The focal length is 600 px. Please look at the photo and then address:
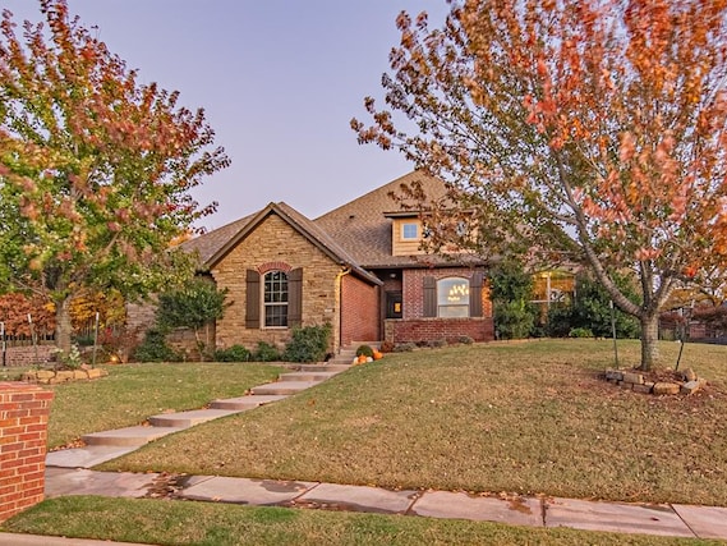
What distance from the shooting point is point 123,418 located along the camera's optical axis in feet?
32.5

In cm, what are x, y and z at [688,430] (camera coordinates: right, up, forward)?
(392, -190, 743)

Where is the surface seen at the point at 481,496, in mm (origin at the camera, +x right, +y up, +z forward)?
(1176, -2240, 6095)

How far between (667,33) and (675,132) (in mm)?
1889

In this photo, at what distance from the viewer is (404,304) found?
853 inches

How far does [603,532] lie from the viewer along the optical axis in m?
4.83

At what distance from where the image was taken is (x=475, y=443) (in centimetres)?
747

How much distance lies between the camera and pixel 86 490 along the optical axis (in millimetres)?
6193

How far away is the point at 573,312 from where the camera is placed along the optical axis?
1931 cm

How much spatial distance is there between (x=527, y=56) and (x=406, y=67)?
2.45m

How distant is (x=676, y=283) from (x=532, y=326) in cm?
1025

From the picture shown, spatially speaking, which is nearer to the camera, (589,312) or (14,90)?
(14,90)

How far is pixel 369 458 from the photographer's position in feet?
23.6

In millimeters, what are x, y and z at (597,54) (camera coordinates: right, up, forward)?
(2129, 1991, 5575)

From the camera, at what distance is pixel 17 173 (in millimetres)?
10939

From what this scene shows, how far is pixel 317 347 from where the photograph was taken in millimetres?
17282

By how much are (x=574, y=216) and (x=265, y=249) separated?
11021 millimetres

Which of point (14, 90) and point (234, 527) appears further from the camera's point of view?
point (14, 90)

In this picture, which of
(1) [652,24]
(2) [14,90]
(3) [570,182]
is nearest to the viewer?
(1) [652,24]

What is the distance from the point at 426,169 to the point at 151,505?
6.48 m

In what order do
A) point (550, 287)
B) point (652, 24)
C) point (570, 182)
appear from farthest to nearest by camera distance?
1. point (550, 287)
2. point (570, 182)
3. point (652, 24)

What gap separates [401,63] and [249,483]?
636 cm

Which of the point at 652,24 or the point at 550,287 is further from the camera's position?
the point at 550,287
